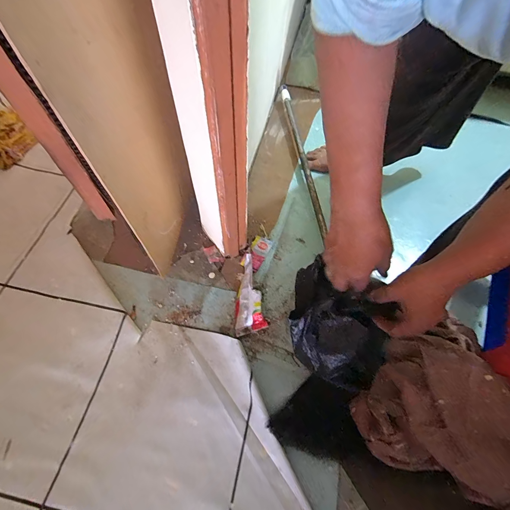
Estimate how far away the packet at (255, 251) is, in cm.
66.7
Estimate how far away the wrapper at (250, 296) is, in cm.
59.6
